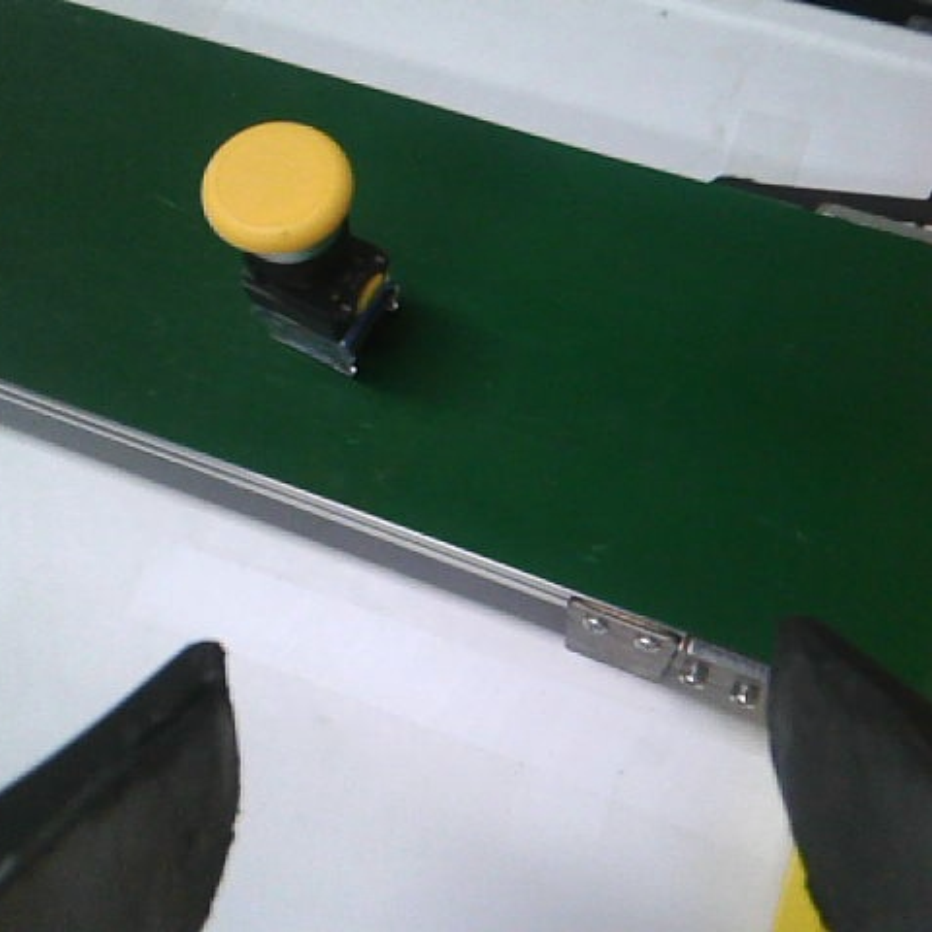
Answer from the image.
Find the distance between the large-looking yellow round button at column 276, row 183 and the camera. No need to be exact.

About 23 centimetres

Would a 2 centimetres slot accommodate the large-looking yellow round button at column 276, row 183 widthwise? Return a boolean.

False

